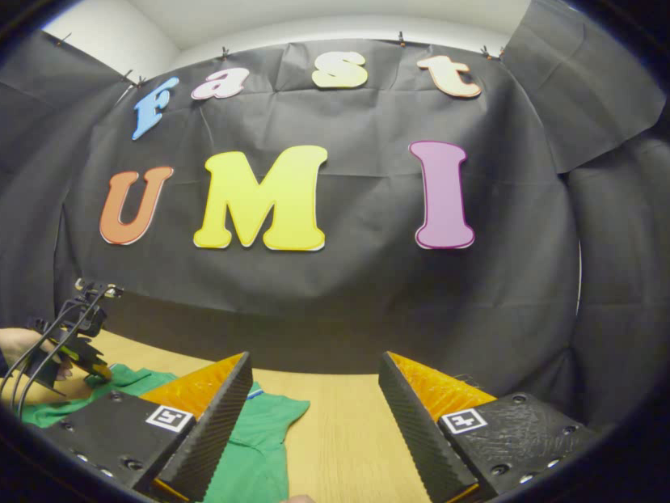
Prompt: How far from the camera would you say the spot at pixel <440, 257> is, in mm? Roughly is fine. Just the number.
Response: 579

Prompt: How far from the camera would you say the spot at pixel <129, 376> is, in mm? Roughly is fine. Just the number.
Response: 361

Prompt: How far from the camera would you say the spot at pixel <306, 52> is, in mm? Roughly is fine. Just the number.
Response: 736

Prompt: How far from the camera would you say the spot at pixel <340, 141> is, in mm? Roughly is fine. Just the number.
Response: 648

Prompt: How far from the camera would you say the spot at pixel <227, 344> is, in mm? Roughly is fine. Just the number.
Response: 582

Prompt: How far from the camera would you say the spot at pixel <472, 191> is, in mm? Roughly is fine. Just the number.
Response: 583

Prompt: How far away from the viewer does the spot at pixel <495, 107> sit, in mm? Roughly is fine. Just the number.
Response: 601

